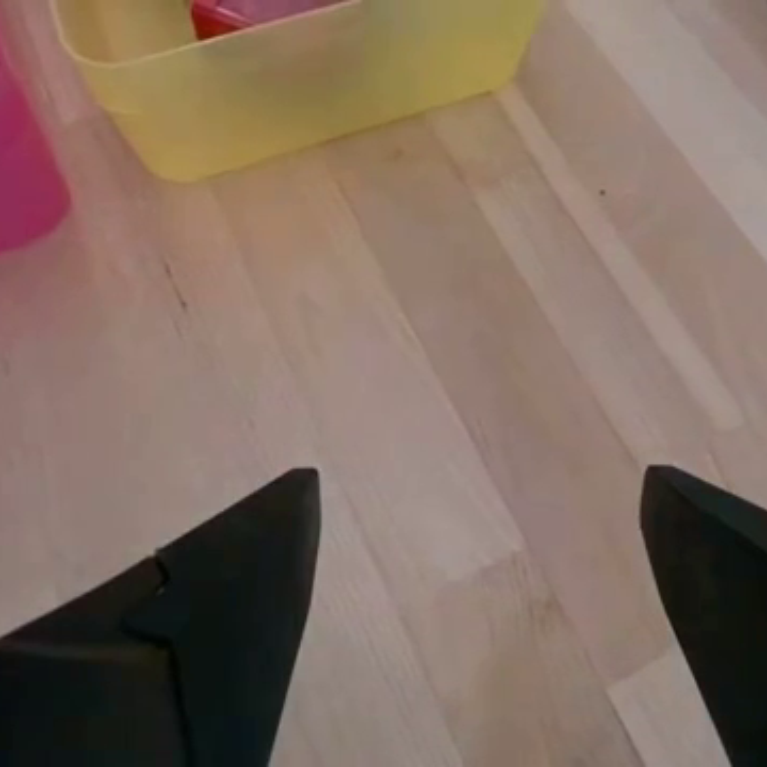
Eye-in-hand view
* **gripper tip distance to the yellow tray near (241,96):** 0.201 metres
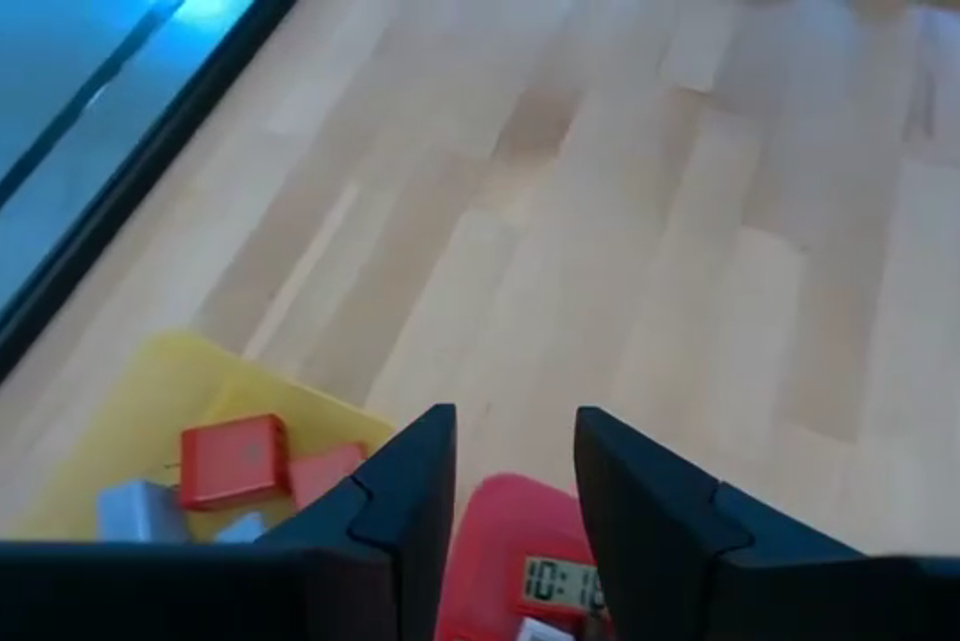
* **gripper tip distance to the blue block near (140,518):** 0.269 metres
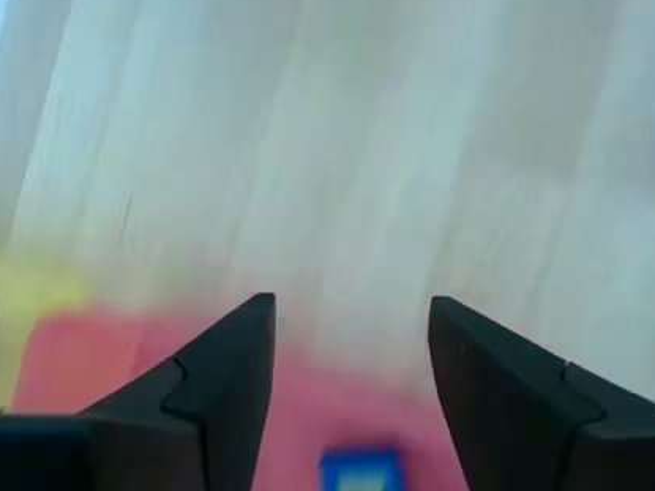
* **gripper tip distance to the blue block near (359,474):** 0.139 metres
